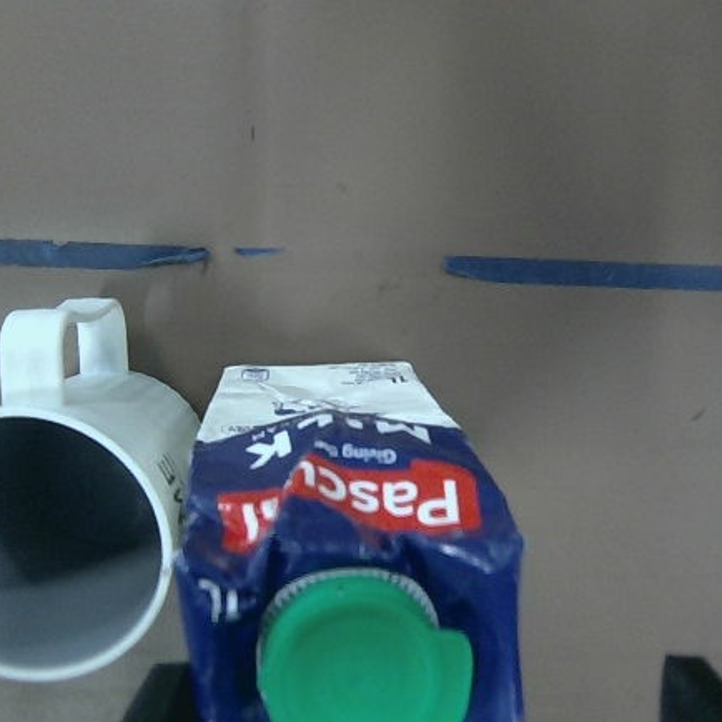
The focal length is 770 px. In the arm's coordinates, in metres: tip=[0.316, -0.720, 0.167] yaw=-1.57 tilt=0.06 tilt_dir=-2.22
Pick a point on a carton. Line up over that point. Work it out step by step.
Carton: at (346, 548)
Spot straight below the gripper: (423, 679)
Error right in the image ≈ -0.015 m
Error up in the image ≈ 0.038 m
Image right, in the arm's axes = (cos(yaw), sin(yaw)) = (cos(-1.57), sin(-1.57)) = (0.001, -1.000)
Image up, in the arm's axes = (-sin(yaw), cos(yaw)) = (1.000, 0.001)
Move = error right · image right + error up · image up = -0.015 · (0.001, -1.000) + 0.038 · (1.000, 0.001) = (0.038, 0.015) m
Target = tip + move = (0.316, -0.720) + (0.038, 0.015) = (0.354, -0.705) m
Length of the move = √(0.038² + 0.015²) = 0.041 m
Lined up before moving (within 0.02 m)? 0.041 ≥ 0.02, so no
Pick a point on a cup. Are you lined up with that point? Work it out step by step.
Cup: at (30, 556)
Spot straight below the gripper: (423, 679)
Error right in the image ≈ -0.128 m
Error up in the image ≈ -0.012 m, after correcting for the viewing angle (in raw pixels, the point is above the landing spot)
Image right, in the arm's axes = (cos(yaw), sin(yaw)) = (cos(-1.57), sin(-1.57)) = (0.001, -1.000)
Image up, in the arm's axes = (-sin(yaw), cos(yaw)) = (1.000, 0.001)
Move = error right · image right + error up · image up = -0.128 · (0.001, -1.000) + (-0.012) · (1.000, 0.001) = (-0.012, 0.128) m
Target = tip + move = (0.316, -0.720) + (-0.012, 0.128) = (0.304, -0.592) m
Length of the move = √((-0.012)² + 0.128²) = 0.129 m
Lined up (within 0.02 m)? 0.129 ≥ 0.02, so no
